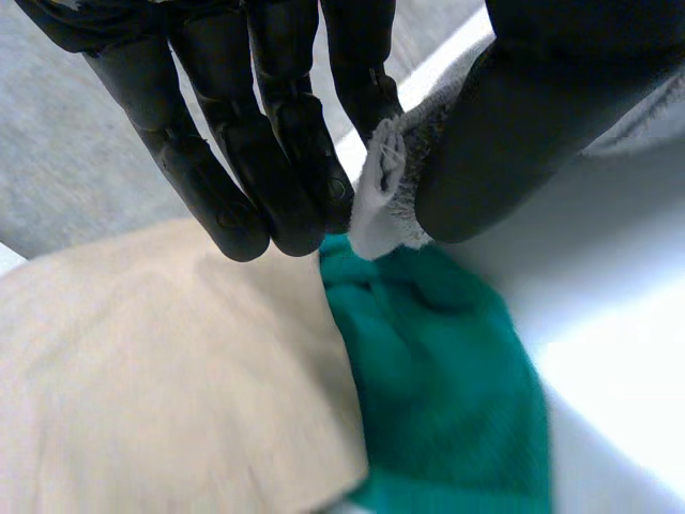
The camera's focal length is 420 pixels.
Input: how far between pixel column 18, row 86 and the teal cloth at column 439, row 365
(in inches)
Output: 21.8 inches or so.
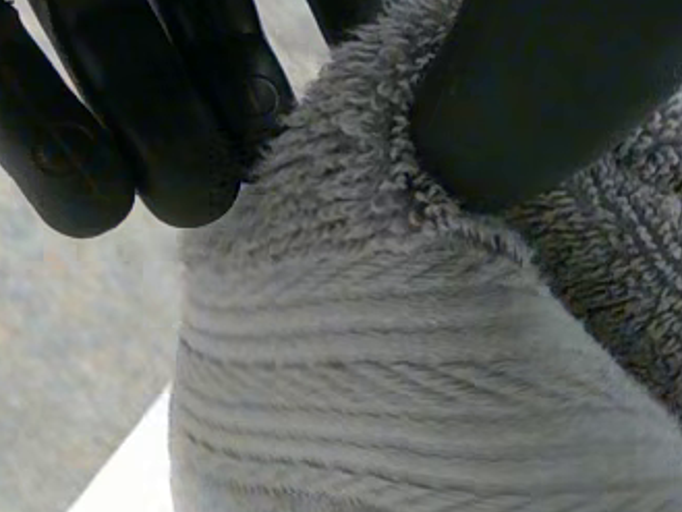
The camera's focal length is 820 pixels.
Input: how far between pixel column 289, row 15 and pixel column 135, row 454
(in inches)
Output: 15.2 inches or so.
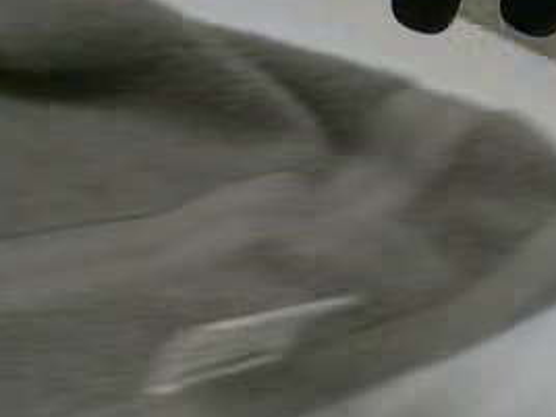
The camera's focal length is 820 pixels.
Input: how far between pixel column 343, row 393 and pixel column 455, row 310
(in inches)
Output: 3.0 inches or so.
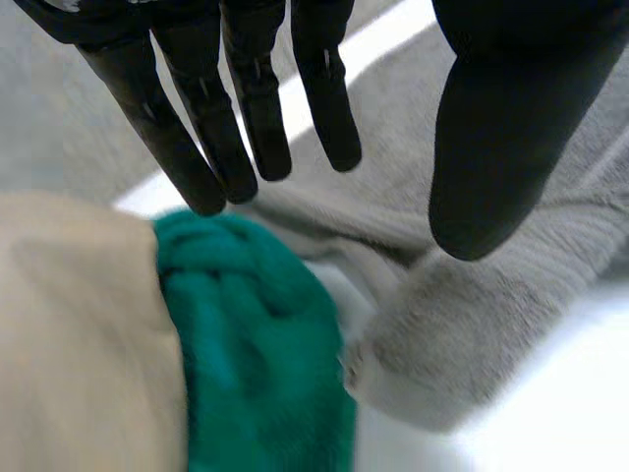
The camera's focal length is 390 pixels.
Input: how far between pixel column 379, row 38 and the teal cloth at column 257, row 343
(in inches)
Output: 20.4 inches or so.
